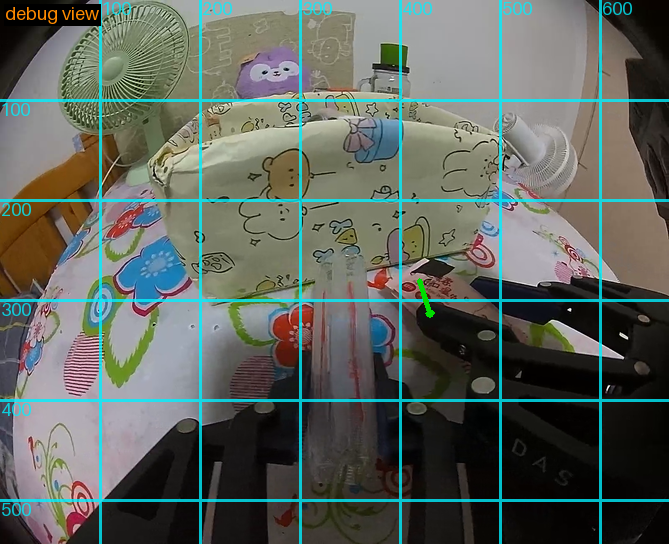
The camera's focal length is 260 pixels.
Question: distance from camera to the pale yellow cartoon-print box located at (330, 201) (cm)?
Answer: About 11.4 cm

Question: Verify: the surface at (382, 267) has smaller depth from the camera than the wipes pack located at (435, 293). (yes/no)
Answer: No

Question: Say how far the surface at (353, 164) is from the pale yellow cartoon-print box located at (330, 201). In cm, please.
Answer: About 2.1 cm

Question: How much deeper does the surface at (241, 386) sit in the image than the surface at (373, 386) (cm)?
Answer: About 2.9 cm

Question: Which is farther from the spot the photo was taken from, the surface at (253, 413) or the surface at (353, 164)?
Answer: The surface at (353, 164)

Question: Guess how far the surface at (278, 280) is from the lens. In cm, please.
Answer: About 14.4 cm

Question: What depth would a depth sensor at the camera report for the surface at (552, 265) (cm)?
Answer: About 18.4 cm

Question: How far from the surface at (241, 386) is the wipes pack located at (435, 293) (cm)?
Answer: About 11.4 cm

